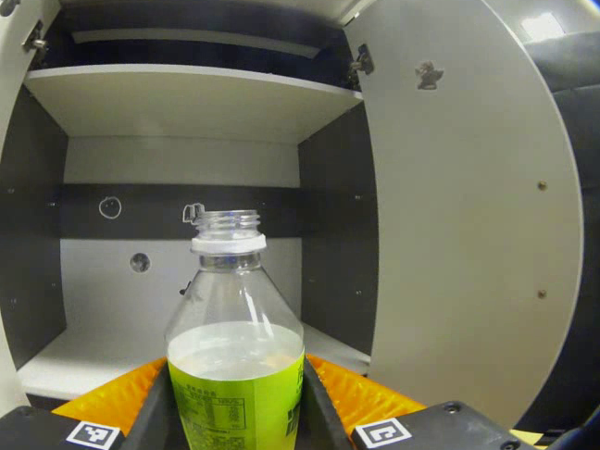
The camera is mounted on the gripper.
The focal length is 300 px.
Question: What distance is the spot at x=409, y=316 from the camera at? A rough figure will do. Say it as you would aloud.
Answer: Three hundred thirty-three millimetres.

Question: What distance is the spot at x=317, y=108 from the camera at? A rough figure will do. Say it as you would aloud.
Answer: Four hundred sixty-one millimetres.

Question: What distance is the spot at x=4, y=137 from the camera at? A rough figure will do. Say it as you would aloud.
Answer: One hundred eighty-five millimetres.

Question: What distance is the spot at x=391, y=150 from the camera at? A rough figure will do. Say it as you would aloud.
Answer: Three hundred sixty-seven millimetres.

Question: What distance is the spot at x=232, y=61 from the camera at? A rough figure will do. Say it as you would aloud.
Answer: Five hundred thirty-eight millimetres.

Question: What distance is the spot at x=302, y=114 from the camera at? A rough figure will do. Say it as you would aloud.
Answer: Four hundred eighty millimetres.

